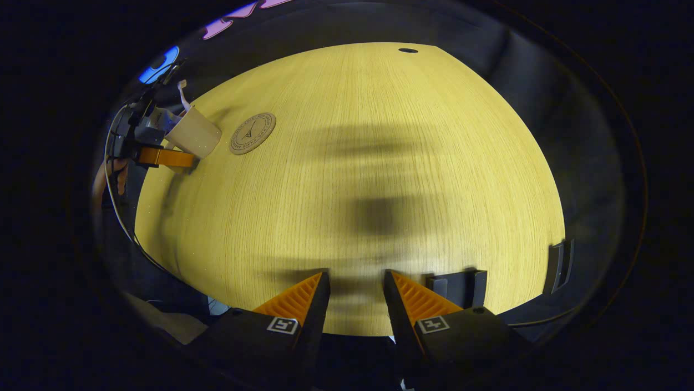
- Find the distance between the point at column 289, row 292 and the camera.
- 0.104 m
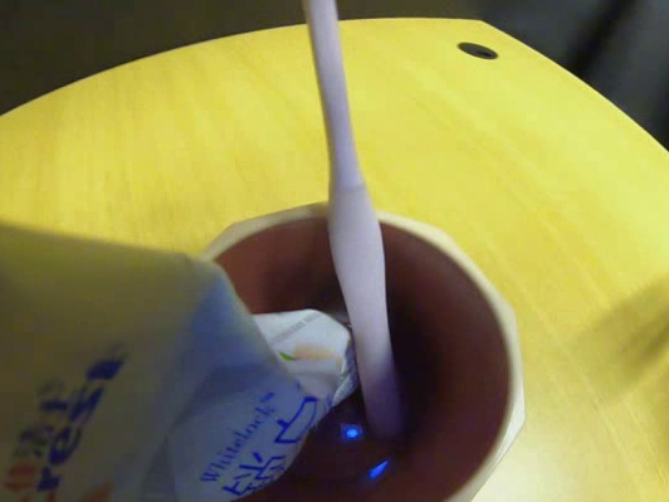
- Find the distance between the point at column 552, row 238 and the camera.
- 0.266 m
